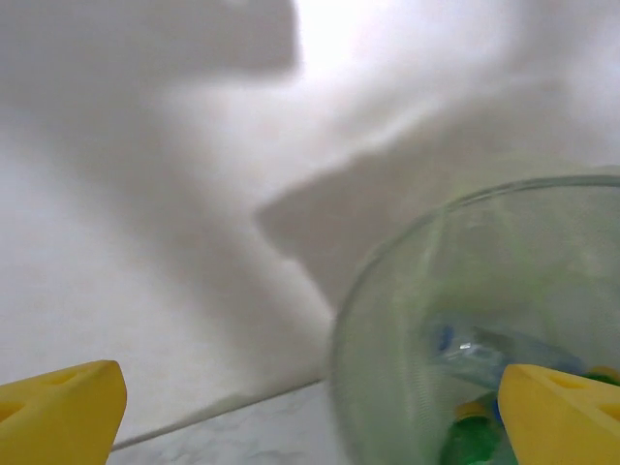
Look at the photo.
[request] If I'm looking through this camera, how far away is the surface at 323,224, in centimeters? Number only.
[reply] 40.4
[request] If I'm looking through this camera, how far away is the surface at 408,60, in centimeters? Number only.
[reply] 31.9
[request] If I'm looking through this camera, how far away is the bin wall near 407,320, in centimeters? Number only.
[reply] 30.8
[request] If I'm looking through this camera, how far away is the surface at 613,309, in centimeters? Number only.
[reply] 30.7
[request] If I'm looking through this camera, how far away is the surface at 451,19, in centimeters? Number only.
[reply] 30.4
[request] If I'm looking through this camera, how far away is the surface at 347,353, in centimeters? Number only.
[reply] 24.2
